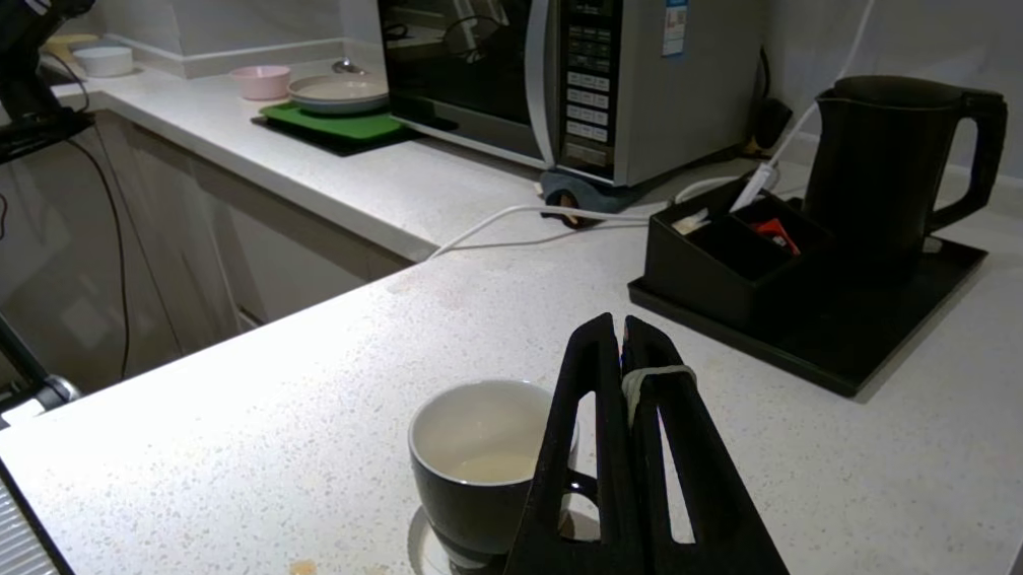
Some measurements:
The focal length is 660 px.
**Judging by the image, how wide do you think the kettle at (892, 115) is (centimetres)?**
17.9 centimetres

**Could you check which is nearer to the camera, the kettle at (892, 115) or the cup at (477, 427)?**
the cup

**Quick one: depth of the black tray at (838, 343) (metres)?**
0.597 metres

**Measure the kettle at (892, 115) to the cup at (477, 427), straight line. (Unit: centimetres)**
49.5 centimetres

